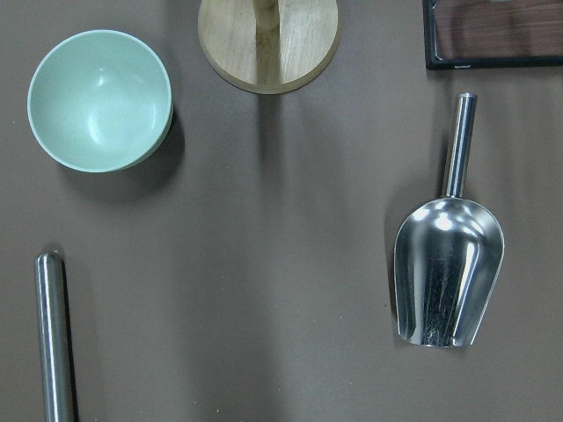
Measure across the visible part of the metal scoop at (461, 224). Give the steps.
Real size ≈ 7.8 cm
Edges: (417, 210), (502, 238)
Size in the image = √((502 − 417)² + (238 − 210)²) = 89 px
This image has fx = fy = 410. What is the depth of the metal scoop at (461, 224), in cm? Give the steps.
Distance from the camera = focal length × real size / size in the image = 410 × 7.8 / 89 = 35.9 cm
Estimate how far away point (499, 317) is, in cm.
39.7
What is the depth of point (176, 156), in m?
0.42
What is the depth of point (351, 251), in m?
0.41
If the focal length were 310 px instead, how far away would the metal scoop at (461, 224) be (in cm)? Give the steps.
Distance from the camera = focal length × real size / size in the image = 310 × 7.8 / 89 = 27.2 cm
